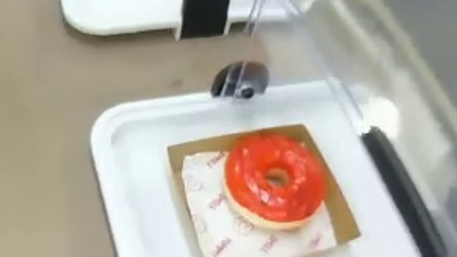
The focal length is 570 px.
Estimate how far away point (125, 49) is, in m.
0.618
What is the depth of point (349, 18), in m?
0.410
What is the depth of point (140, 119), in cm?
53.3
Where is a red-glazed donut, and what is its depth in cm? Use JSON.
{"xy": [274, 179], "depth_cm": 49.9}
